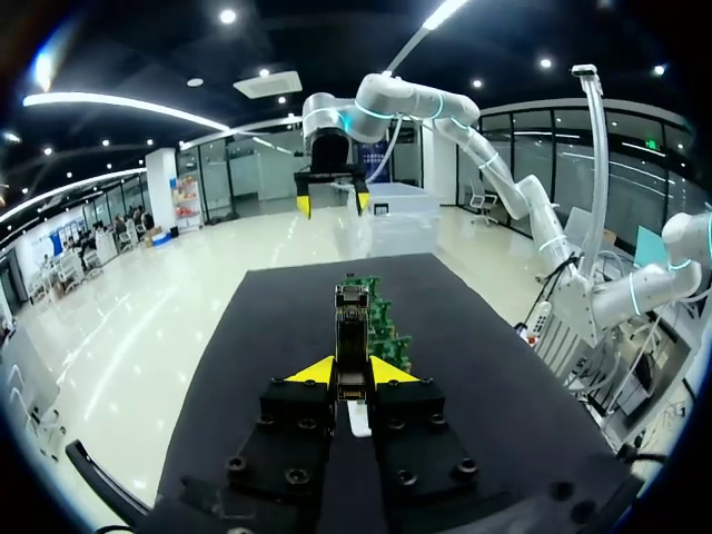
Would you say the spot at (409, 150) or the slim dark metal optical module at (353, 317) is farther from the camera? Reply in plain English. The spot at (409, 150), I'd say.
Which is farther away in this picture, the spot at (504, 288) or the spot at (384, 399)? Reply in plain English. The spot at (504, 288) is deeper.
Say whether the spot at (294, 117) sits closer to the lens than the spot at (426, 314) does. No
In this picture, how far from the camera is the spot at (421, 330)? Reply in plain English. 18.8 inches.
Estimate the true distance between the spot at (504, 288) and the slim dark metal optical module at (353, 317). Reply in plain English. I'd say 97.5 inches.
What distance separates the spot at (183, 364) from the camera? Reply in plain English. Roughly 50.2 inches.
